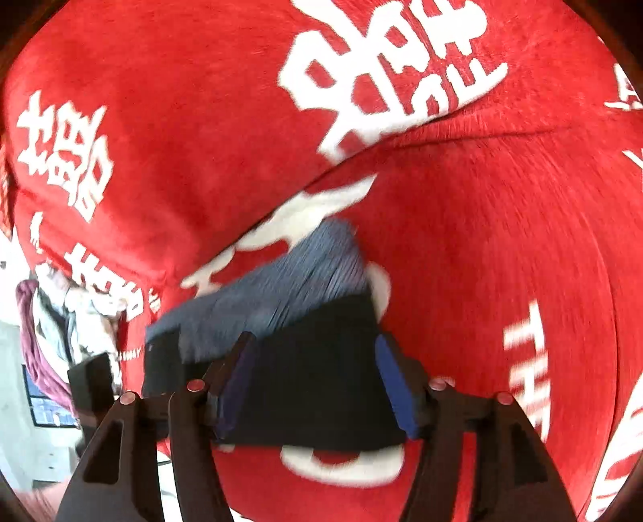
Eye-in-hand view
### What's the z-distance of the spot at pixel (246, 233) from the camera? Give it in cm. Tell me briefly.
The spot at pixel (246, 233) sits 33.3 centimetres from the camera.

### Please tell me the depth of the spot at pixel (480, 423) as seen from the camera. Give it in cm. Use a full sentence.
The distance from the camera to the spot at pixel (480, 423) is 6.0 centimetres.

### Find the distance between the spot at pixel (436, 413) and the camera. Give it in cm. Use a full sentence.
Seen from the camera, the spot at pixel (436, 413) lies at a depth of 6.4 centimetres.

### How far back from the lens is the spot at pixel (398, 288)? Give it in cm. Use a full sentence.
The estimated depth of the spot at pixel (398, 288) from the camera is 19.3 centimetres.

### Which one is less deep in the scene, the spot at pixel (180, 112) or the spot at pixel (347, 191)? Use a full sentence.
Of the spot at pixel (180, 112) and the spot at pixel (347, 191), the lower depth value goes to the spot at pixel (180, 112).

### Straight-line distance, the spot at pixel (180, 112) to the spot at pixel (246, 233)? Give it in cm. Use a full sentence.
The spot at pixel (246, 233) lies at a distance from the spot at pixel (180, 112) of about 19.5 centimetres.

